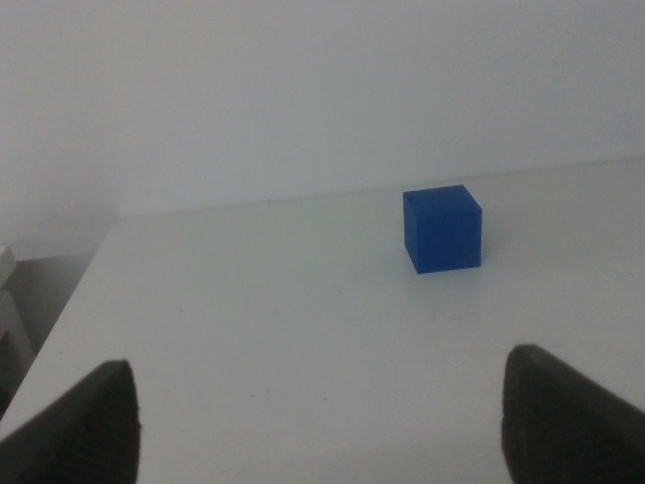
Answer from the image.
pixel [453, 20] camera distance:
57.9 cm
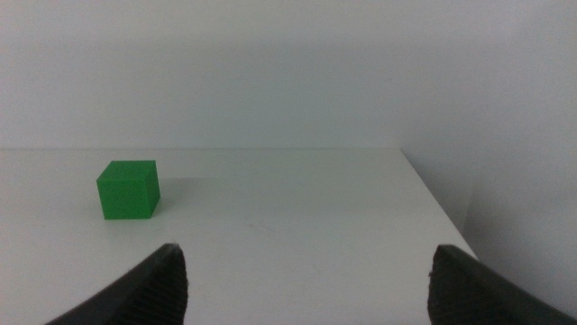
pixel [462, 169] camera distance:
69.6 cm
